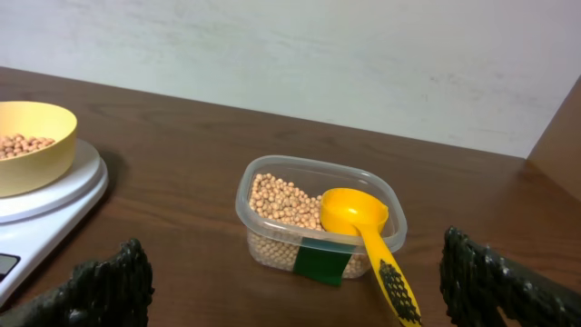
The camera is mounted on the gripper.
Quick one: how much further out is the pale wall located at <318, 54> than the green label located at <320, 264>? About 29.3 centimeters.
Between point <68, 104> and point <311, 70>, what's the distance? About 43.6 centimeters.
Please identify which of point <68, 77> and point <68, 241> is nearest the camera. Point <68, 241>.
